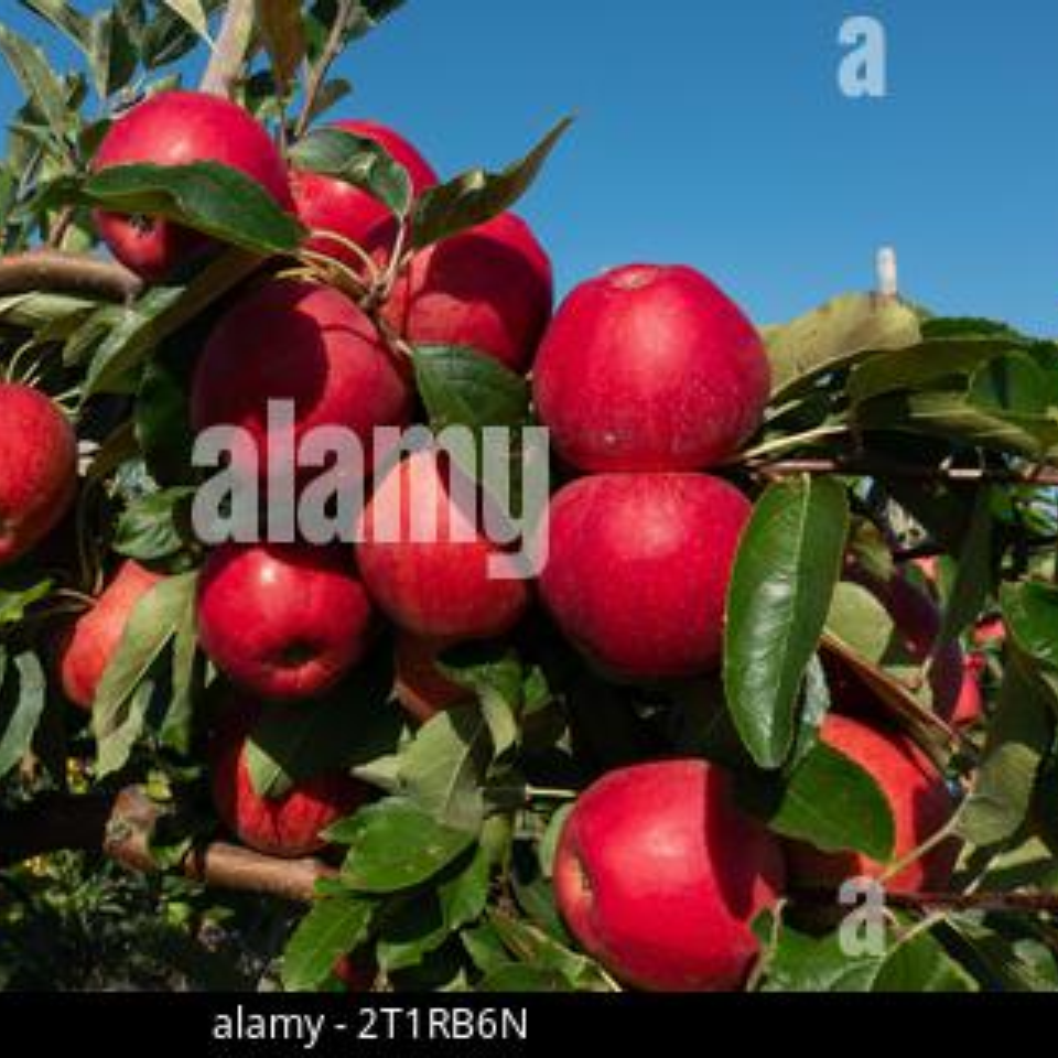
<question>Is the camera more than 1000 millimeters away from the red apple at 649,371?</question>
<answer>no</answer>
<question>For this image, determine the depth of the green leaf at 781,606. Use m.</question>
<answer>0.547 meters</answer>
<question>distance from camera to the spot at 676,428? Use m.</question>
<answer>0.589 meters</answer>
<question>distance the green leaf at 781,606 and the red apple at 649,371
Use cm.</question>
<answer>9.4 centimeters</answer>
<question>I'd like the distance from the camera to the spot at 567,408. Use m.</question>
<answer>0.599 meters</answer>
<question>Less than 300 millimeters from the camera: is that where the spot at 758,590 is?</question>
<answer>no</answer>
